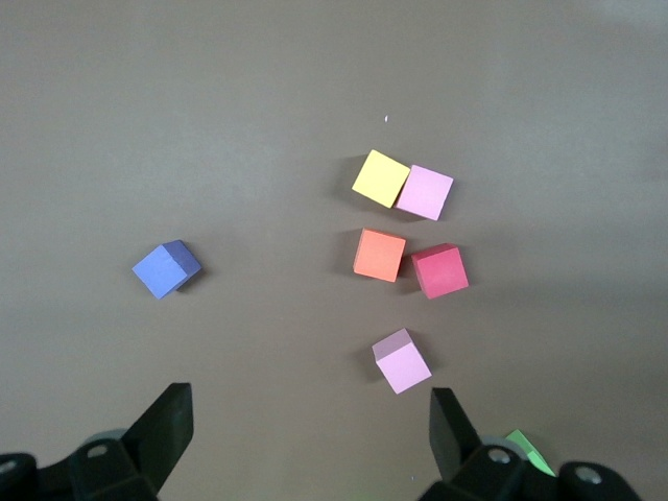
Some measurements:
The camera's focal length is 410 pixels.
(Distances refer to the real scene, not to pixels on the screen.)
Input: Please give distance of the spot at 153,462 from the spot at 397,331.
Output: approximately 21.8 in
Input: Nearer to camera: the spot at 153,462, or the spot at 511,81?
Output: the spot at 153,462
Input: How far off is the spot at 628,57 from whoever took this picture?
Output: approximately 23.0 in
